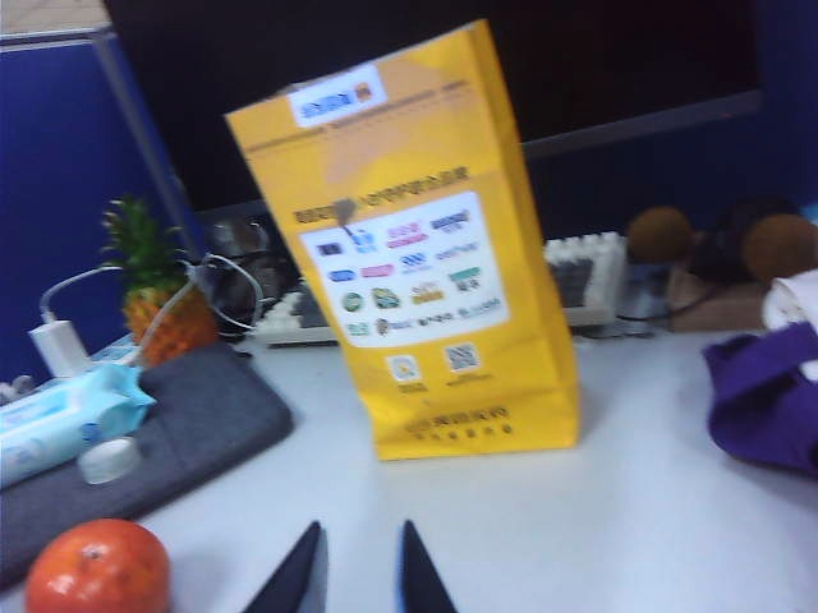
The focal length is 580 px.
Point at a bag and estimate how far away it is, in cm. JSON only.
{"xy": [387, 166], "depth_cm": 32.9}
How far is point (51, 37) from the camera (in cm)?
82.0
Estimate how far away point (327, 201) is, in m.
0.35
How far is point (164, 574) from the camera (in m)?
0.35
